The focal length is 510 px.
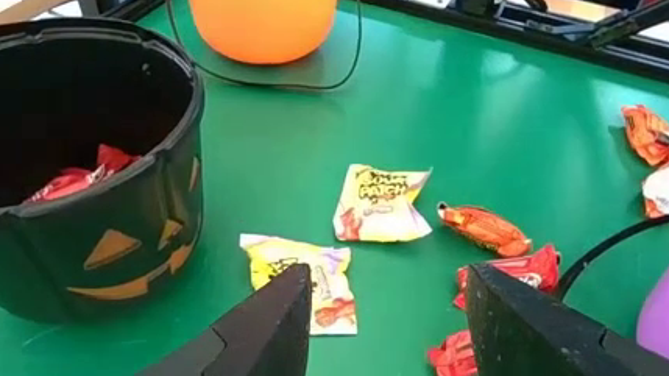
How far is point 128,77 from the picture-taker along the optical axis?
1.139ft

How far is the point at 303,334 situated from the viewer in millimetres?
92

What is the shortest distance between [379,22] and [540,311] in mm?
595

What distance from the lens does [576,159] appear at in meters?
0.477

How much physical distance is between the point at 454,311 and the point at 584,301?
9.9cm

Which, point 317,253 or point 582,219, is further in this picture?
point 582,219

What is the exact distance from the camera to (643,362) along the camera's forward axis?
0.063 metres

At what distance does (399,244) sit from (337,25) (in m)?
0.330

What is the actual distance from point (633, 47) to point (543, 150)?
0.249 metres

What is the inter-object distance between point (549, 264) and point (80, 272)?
1.006 feet

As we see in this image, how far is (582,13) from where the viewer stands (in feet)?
2.253

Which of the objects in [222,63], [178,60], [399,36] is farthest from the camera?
[399,36]

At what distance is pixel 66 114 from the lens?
361 millimetres

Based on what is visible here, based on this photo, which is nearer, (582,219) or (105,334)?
(105,334)

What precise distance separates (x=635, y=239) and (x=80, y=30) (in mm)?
448

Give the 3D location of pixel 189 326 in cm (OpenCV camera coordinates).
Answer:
(-9.5, 9.1, 32.7)

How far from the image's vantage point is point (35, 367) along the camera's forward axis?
0.299m

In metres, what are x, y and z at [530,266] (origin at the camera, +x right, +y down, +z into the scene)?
(0.141, 0.056, 0.362)

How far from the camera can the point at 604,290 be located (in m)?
0.375

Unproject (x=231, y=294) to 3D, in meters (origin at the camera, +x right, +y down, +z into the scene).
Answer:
(-0.071, 0.073, 0.347)

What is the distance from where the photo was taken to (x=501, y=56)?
1.954ft

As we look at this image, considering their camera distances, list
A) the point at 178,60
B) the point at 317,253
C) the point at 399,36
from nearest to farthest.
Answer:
the point at 178,60 < the point at 317,253 < the point at 399,36

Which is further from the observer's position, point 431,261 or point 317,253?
point 431,261
